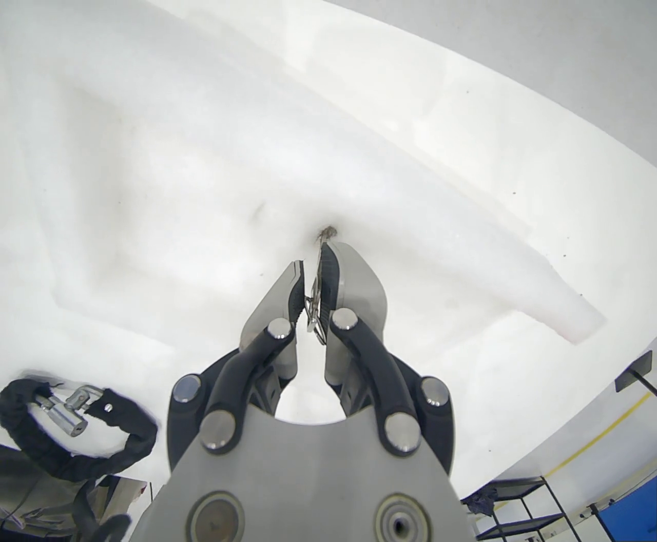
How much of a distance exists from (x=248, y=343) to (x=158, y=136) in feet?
0.431

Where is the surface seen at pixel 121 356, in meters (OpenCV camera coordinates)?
(-0.190, 0.091, 0.226)

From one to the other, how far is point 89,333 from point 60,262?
74 mm

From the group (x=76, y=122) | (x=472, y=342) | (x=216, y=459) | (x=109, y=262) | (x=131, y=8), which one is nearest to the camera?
(x=216, y=459)

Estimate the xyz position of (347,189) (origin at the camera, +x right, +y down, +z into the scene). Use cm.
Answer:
(1.6, -4.3, 14.6)

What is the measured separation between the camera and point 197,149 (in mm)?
140

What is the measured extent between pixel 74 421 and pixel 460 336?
0.381 meters

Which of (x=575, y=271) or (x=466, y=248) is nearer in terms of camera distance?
(x=466, y=248)

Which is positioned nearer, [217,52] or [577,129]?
[217,52]

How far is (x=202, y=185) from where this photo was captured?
14.9cm

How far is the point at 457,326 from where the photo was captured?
21.8 cm

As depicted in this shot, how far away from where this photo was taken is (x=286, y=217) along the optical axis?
0.160 m

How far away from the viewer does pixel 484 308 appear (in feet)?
0.688

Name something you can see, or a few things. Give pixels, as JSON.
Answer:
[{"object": "key", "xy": [315, 295]}, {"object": "tray", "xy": [538, 287]}]

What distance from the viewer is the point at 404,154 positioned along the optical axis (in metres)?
0.143

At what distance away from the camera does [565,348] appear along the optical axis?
24.1 centimetres

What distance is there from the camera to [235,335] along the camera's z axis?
0.706 feet

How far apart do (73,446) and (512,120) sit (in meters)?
0.599
